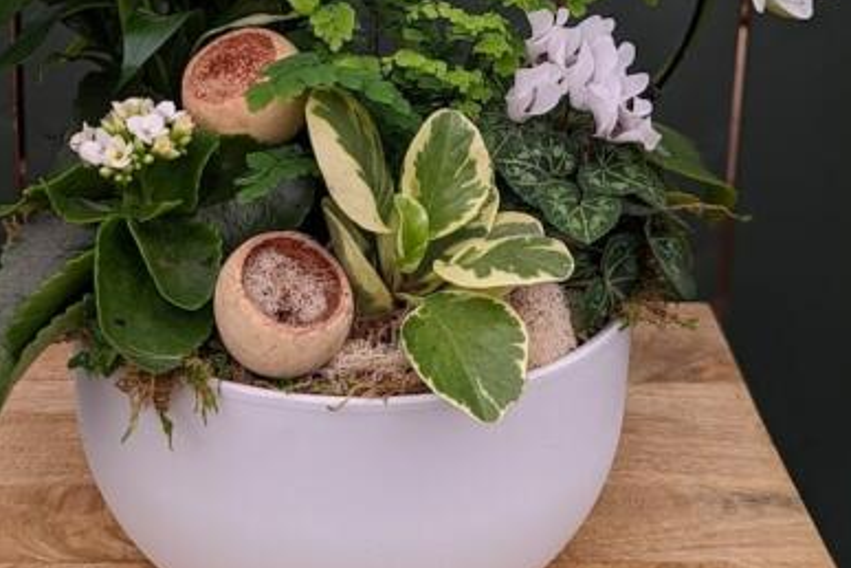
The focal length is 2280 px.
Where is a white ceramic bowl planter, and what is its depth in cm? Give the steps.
Pixel: (361, 494)
Opposite edges: (115, 511), (608, 472)
Apparent span = sqrt((608 - 115)^2 + (511 - 472)^2) = 495 px
Real span ≈ 23.9 cm
Depth = focal length * real span / apparent span = 2280 * 23.9 / 495 = 110.1 cm
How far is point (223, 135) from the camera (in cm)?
115.4
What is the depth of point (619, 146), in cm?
120.4
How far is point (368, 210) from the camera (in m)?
1.12
